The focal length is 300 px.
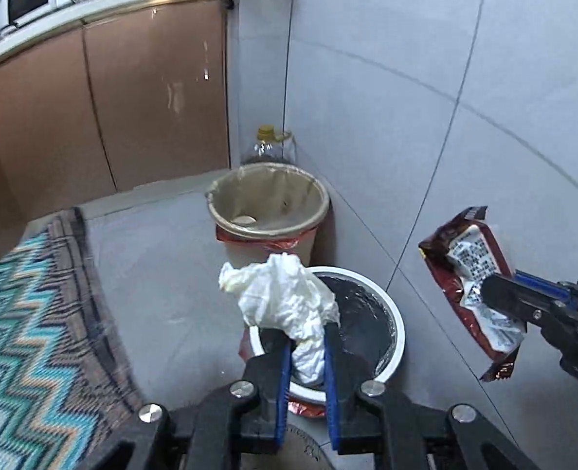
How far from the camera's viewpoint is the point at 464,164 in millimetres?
313

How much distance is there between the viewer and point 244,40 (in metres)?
0.669

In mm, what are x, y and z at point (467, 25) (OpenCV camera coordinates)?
(199, -249, 236)

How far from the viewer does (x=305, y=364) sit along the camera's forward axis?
10.1 centimetres

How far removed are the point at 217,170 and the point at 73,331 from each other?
982 millimetres

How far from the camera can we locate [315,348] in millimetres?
101

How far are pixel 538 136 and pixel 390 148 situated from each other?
10.13 inches

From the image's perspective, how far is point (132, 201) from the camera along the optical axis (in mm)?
1050

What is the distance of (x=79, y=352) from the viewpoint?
185 mm

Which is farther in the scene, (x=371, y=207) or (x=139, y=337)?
(x=139, y=337)

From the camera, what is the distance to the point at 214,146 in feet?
3.422

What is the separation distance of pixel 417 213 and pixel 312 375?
1.236 feet

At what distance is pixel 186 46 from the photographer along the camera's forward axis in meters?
0.757

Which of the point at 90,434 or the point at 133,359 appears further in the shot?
the point at 133,359

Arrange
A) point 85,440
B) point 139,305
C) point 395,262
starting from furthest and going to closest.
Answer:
point 139,305 → point 395,262 → point 85,440

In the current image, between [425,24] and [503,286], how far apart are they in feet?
1.182

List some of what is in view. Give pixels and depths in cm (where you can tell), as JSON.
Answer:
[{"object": "oil bottle", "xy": [271, 144], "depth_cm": 79.9}, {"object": "crumpled white tissue", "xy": [280, 297], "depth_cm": 10.7}, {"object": "tiled wall", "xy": [506, 70], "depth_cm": 21.4}, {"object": "zigzag rug", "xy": [10, 339]}]

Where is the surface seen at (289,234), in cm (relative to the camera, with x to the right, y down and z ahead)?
(0.1, -0.1, 58.2)
